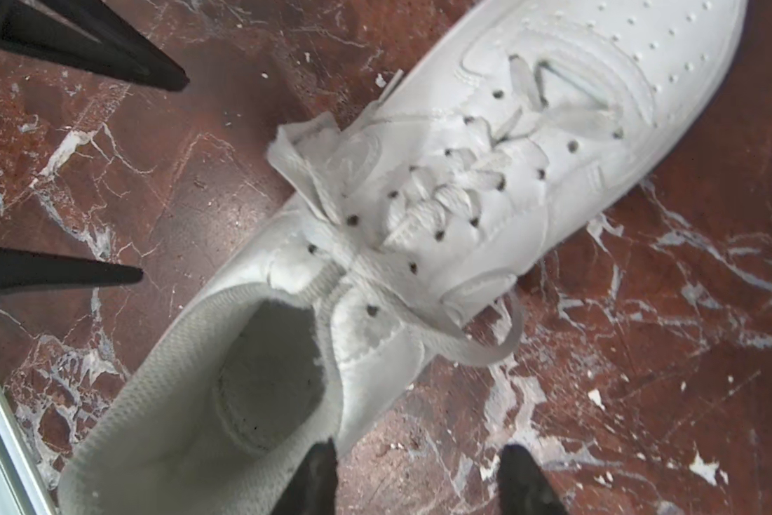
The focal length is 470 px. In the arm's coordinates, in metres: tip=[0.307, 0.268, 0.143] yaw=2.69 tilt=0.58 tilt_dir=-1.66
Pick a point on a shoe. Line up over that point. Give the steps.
Shoe: at (552, 98)
Spot straight below the gripper: (471, 327)
Offset right in the picture ≈ 0.035 m
Offset up in the picture ≈ 0.085 m
Picture right, in the arm's axes = (cos(yaw), sin(yaw)) = (cos(2.69), sin(2.69)) = (-0.900, 0.436)
Picture up, in the arm's axes = (-sin(yaw), cos(yaw)) = (-0.436, -0.900)
Move = offset right × picture right + offset up × picture up = 0.035 × (-0.900, 0.436) + 0.085 × (-0.436, -0.900) = (-0.069, -0.061) m
New position = tip + move = (0.307, 0.268) + (-0.069, -0.061) = (0.238, 0.207) m
Distance to move = √((-0.069)² + (-0.061)²) = 0.092 m
Lined up to begin with (within 0.02 m)? 0.092 ≥ 0.02, so no
